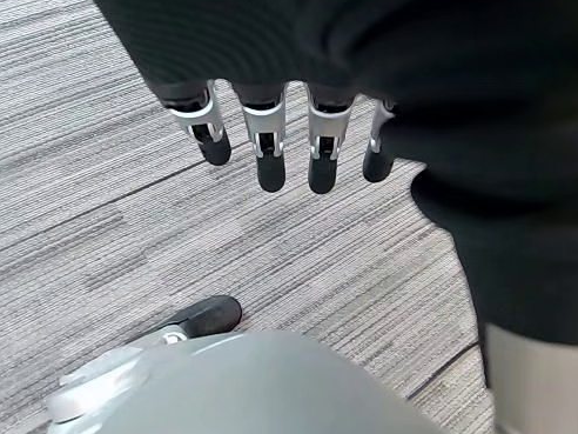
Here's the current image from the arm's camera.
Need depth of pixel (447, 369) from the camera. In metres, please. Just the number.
0.642
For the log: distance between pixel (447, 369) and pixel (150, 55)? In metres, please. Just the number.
0.713
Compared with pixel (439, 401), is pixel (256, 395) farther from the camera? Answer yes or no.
no
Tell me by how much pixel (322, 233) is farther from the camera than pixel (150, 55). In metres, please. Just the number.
0.548
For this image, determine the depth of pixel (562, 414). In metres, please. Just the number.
0.074
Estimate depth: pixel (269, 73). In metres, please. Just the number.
0.079
